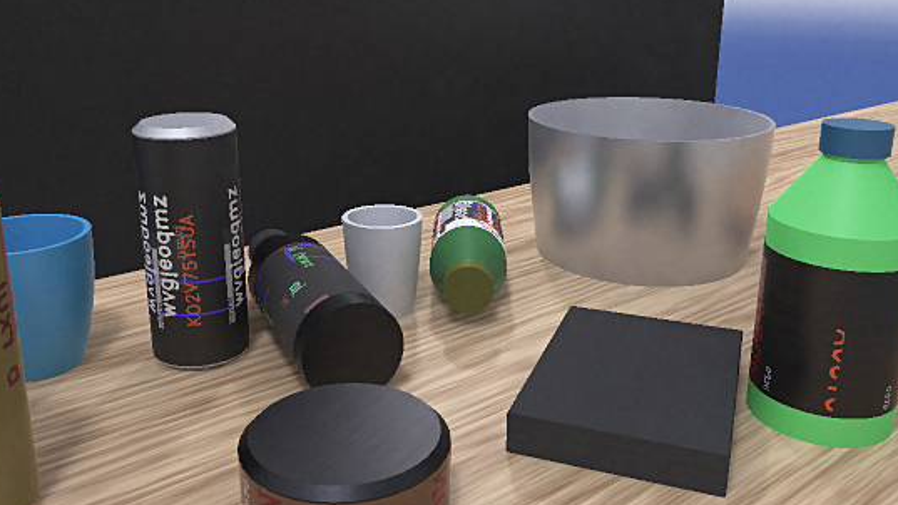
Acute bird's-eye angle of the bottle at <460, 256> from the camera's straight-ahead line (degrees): 1 deg
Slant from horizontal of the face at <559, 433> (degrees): 90 deg
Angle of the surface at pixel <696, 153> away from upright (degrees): 2 deg
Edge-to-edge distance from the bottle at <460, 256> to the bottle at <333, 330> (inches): 2.0 inches
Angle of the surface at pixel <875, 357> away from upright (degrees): 0 deg
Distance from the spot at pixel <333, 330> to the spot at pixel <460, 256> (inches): 5.1 inches
